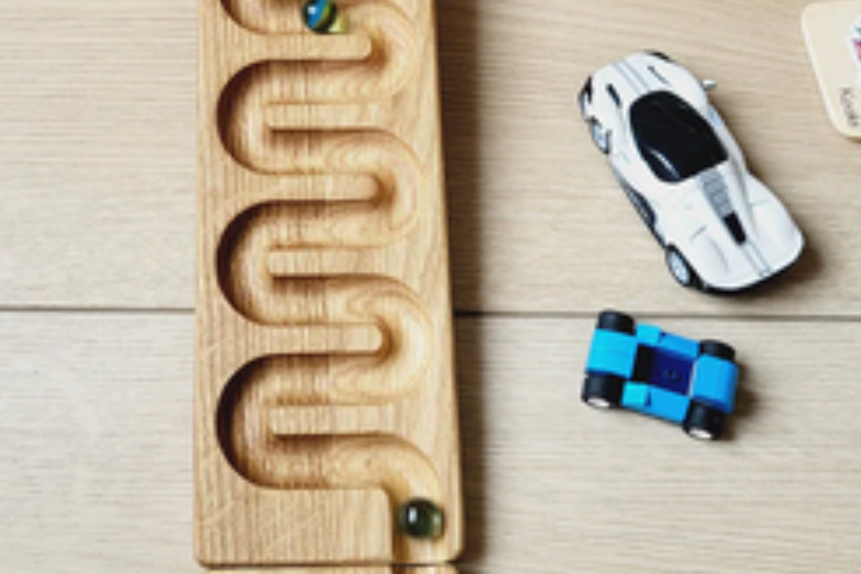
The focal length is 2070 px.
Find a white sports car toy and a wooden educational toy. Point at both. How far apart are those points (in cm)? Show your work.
White sports car toy: pixel (687, 176), depth ≈ 82.2 cm
Wooden educational toy: pixel (323, 288), depth ≈ 81.1 cm
Offset across the image ≈ 15.1 cm
Depth offset = 82.2 - 81.1 = 1.1 cm
Straight-line distance = √(offset across the image² + depth offset²) = √(15.1² + 1.1²) = 15.1 cm
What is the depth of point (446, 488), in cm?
78.2
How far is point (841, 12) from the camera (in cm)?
87.8
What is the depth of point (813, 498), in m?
0.808
